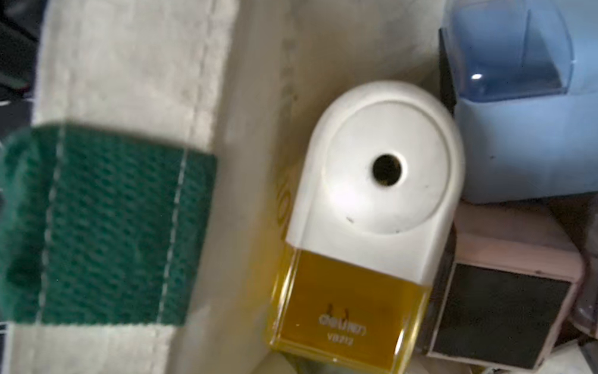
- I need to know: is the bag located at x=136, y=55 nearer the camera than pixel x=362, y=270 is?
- yep
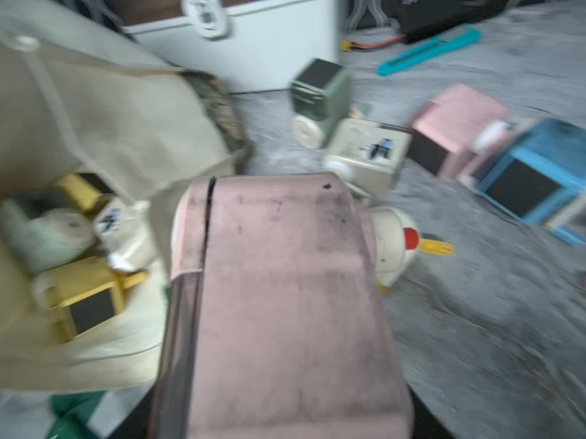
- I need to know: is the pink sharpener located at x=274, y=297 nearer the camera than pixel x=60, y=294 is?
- yep
